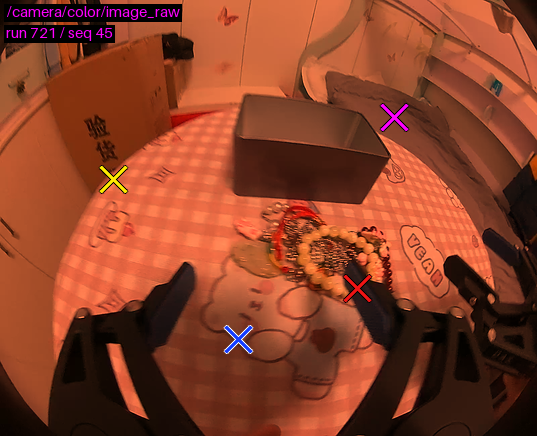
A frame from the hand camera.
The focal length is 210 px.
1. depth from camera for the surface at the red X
9.4 cm
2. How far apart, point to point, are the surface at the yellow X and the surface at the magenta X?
121.6 cm
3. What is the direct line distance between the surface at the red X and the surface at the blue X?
8.6 cm
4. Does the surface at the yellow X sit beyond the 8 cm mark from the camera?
Yes
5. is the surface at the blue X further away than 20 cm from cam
No
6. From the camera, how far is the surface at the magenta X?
91.2 cm
